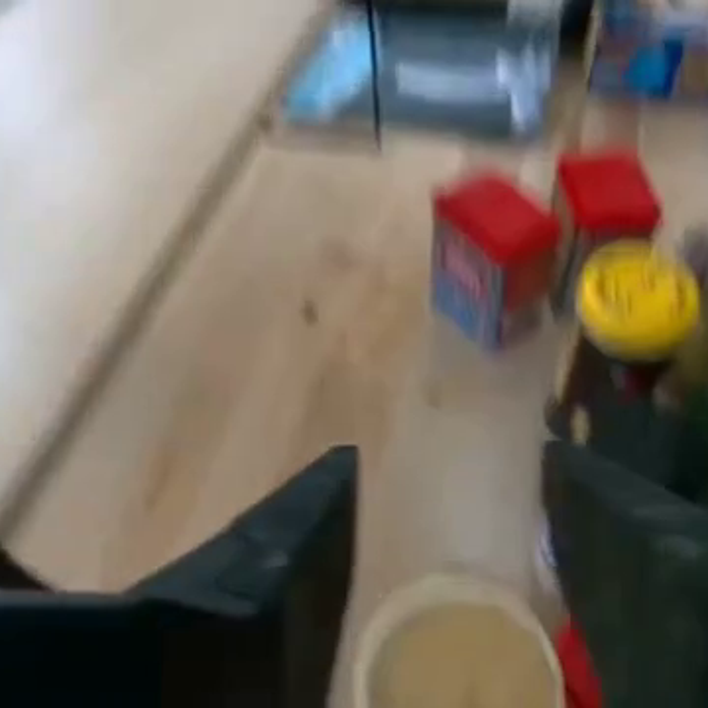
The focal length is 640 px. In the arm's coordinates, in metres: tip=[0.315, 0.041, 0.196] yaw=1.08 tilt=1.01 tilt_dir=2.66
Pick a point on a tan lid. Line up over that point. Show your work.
Tan lid: at (455, 651)
Going straight down, the gripper lands at: (431, 627)
Error right in the picture ~ 0.006 m
Error up in the picture ~ -0.007 m
Picture right, in the arm's axes = (cos(yaw), sin(yaw)) = (cos(1.08), sin(1.08)) = (0.471, 0.882)
Picture up, in the arm's axes = (-sin(yaw), cos(yaw)) = (-0.882, 0.471)
Move = error right * picture right + error up * picture up = 0.006 * (0.471, 0.882) + (-0.007) * (-0.882, 0.471) = (0.009, 0.002) m
New position = tip + move = (0.315, 0.041) + (0.009, 0.002) = (0.324, 0.043) m
Length of the move = sqrt(0.009**2 + 0.002**2) = 0.009 m
Lined up to begin with (within 0.02 m)? 0.009 < 0.02, so yes
